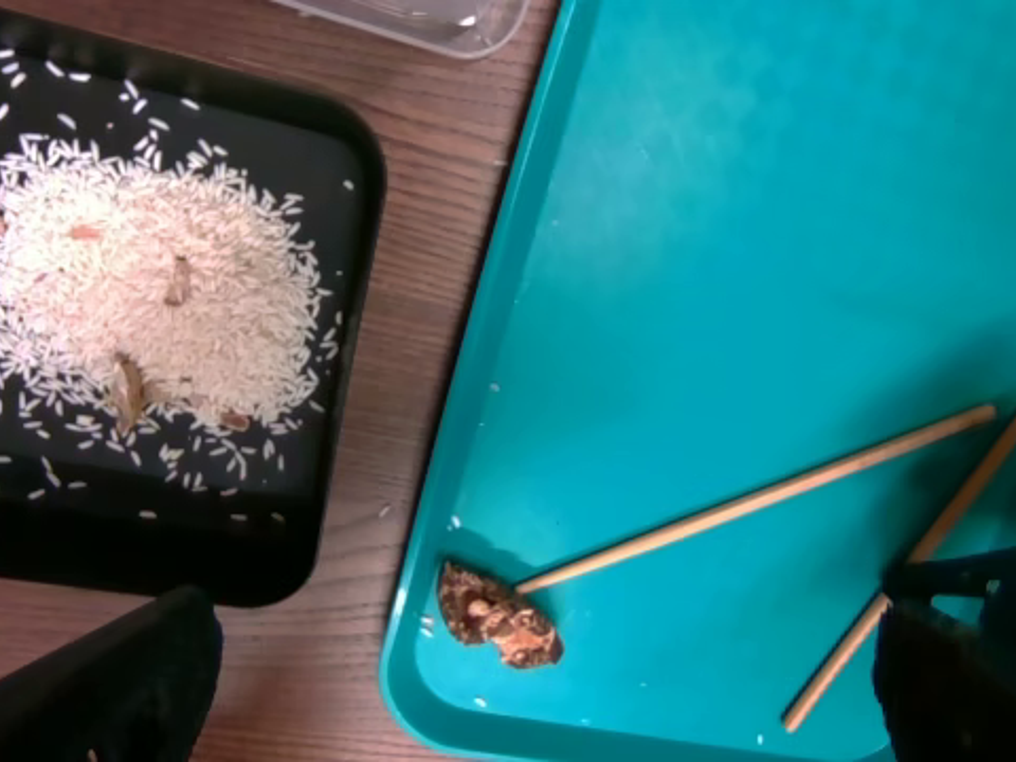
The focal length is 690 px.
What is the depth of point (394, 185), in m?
0.27
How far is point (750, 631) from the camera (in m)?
0.34
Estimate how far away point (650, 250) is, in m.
0.28
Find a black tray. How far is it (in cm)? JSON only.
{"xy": [231, 547], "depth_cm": 28.4}
